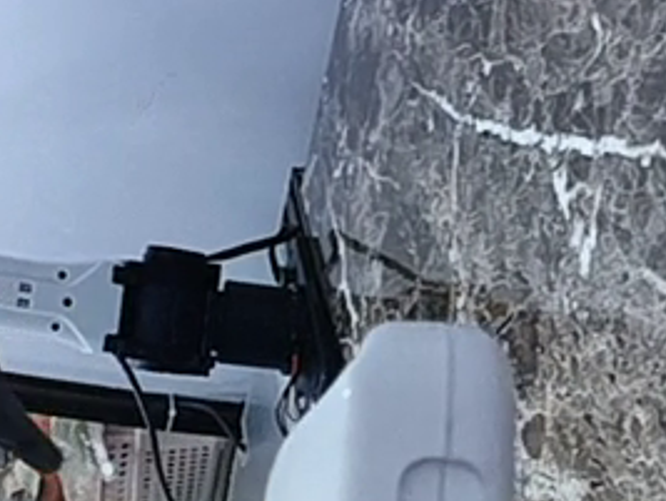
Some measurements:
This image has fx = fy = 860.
Which is at a greater distance from the camera, the spot at pixel (602, 407) or the spot at pixel (258, 437)?

The spot at pixel (258, 437).

What is the distance between the camera and the spot at pixel (604, 362)? Roughly is fine.

238 mm.

I want to know how far the spot at pixel (497, 327) is from the camera. Roughly is fine.

316 mm.

For this image, determine the depth of the spot at pixel (68, 484). Roughly is fine.

1043 mm.

